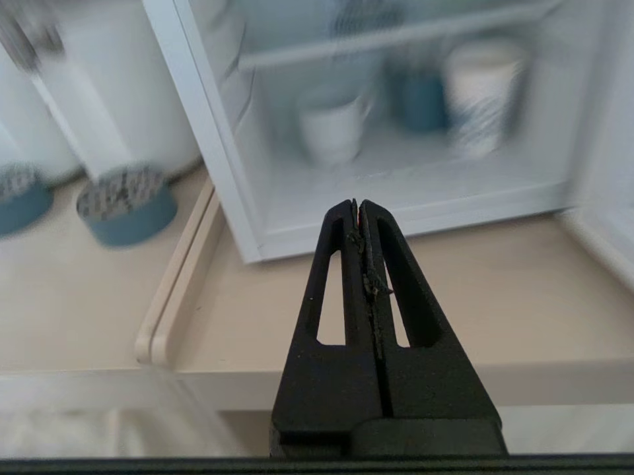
depth at the surface at (562, 320): 37.9 centimetres
the surface at (630, 192) vs the surface at (350, 78) nearer camera: The surface at (630, 192)
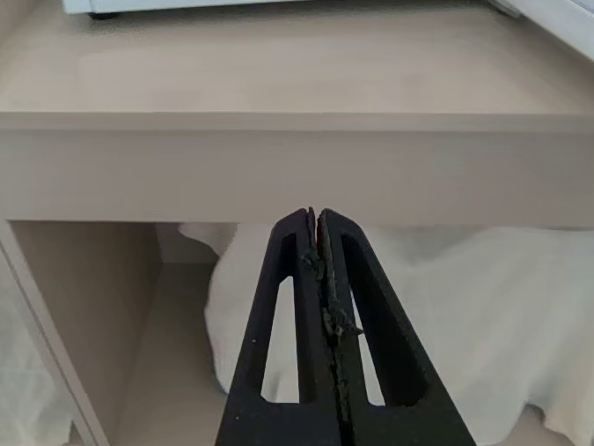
depth at the surface at (291, 54): 42.9 centimetres
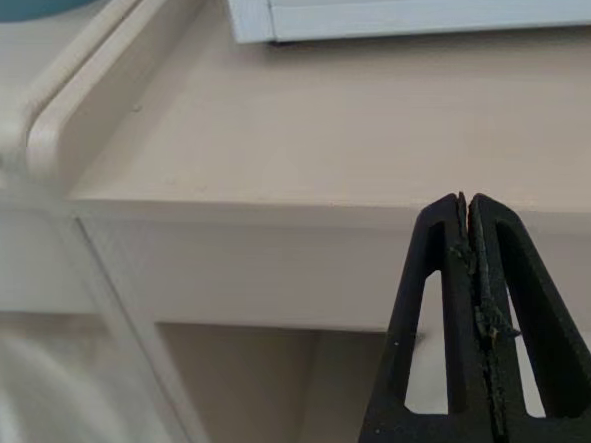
depth at the surface at (391, 5): 36.5 centimetres
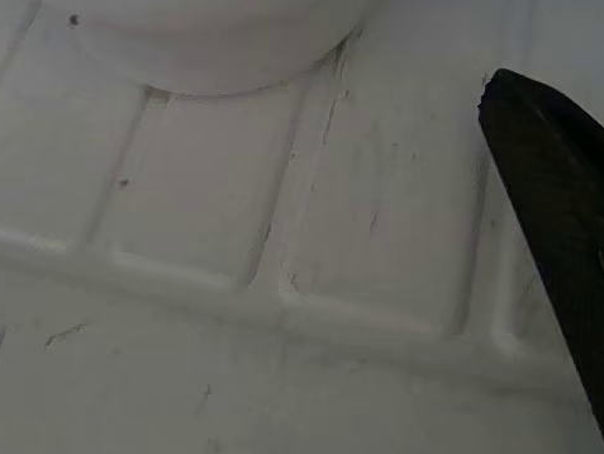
depth at the surface at (150, 12): 12.2 centimetres
